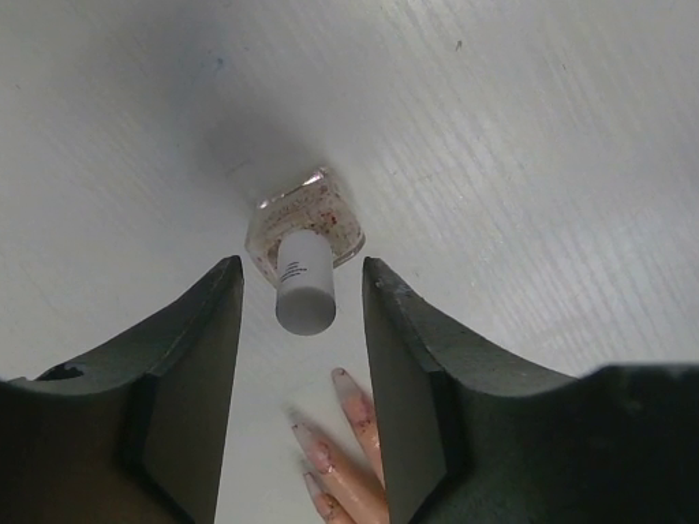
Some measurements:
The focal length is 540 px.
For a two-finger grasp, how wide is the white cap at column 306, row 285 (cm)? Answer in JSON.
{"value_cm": 1.4}
